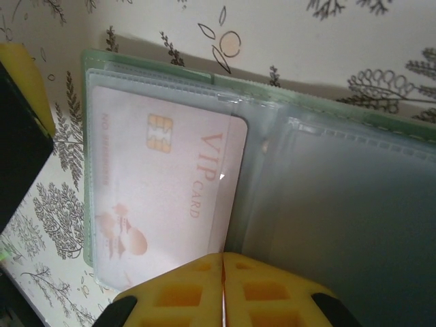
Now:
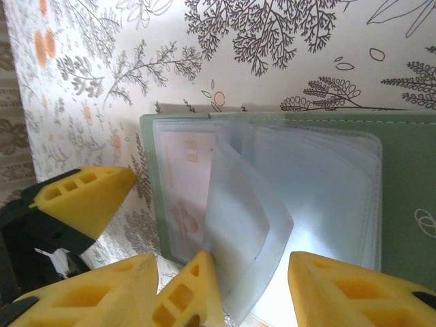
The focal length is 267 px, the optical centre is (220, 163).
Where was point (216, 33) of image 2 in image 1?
out of view
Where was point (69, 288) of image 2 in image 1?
on the gripper
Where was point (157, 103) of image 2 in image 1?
[110, 29]
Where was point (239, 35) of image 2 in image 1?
out of view
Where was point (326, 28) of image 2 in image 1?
out of view
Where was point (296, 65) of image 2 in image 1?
[408, 11]
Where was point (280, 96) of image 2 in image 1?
[354, 63]
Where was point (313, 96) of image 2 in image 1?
[425, 77]
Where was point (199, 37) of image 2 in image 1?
out of view
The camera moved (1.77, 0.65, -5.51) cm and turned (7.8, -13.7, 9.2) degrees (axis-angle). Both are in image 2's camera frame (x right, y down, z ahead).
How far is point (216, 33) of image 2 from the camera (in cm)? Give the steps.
Same point in image 1: out of view, so can't triangulate
Depth by eye ≈ 12.9 cm
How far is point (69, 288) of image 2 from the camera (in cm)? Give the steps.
Same point in image 1: it moves with the camera, so can't triangulate
Depth by eye ≈ 6.8 cm
